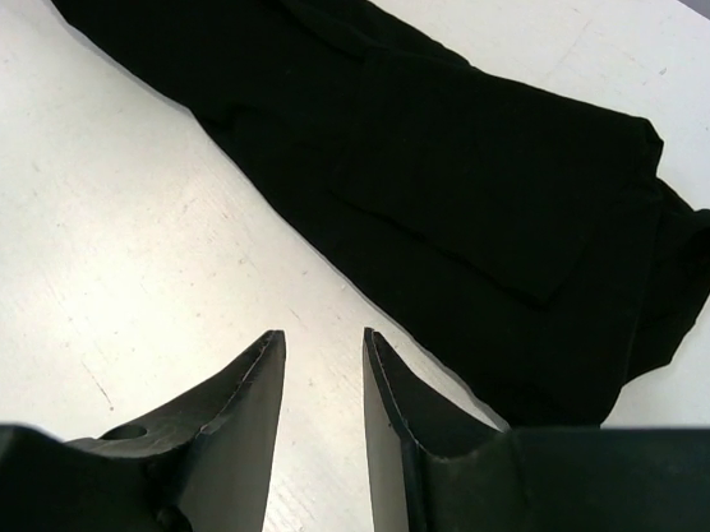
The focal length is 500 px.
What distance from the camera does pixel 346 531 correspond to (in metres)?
0.290

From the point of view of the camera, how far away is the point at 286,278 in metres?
0.352

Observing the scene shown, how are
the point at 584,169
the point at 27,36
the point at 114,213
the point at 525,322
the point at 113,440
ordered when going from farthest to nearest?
1. the point at 27,36
2. the point at 114,213
3. the point at 584,169
4. the point at 525,322
5. the point at 113,440

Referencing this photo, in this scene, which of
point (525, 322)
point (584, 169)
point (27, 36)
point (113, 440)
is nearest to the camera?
point (113, 440)

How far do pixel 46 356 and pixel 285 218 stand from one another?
194 mm

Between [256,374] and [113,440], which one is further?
[256,374]

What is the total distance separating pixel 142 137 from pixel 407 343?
27.1 cm

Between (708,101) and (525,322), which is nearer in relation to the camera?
(525,322)

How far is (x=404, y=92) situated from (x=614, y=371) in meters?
0.235

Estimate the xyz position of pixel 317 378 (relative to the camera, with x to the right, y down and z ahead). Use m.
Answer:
(-0.025, 0.074, 0.325)

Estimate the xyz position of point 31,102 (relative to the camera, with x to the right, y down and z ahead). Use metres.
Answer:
(-0.279, -0.141, 0.427)

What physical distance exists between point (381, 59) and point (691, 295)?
0.268 meters

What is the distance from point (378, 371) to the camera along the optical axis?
108 millimetres

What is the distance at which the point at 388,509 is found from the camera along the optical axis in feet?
0.246

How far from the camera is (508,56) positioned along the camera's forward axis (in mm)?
416

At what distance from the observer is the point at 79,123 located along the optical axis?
41.6 cm

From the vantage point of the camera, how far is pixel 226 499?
0.077 m

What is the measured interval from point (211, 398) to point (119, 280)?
0.305 metres

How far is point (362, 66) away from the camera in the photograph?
38.8cm

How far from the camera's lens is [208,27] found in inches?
16.87

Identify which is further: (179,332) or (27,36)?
(27,36)

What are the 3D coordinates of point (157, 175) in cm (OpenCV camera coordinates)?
(-15.5, -7.1, 39.1)

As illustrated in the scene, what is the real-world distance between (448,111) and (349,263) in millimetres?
130
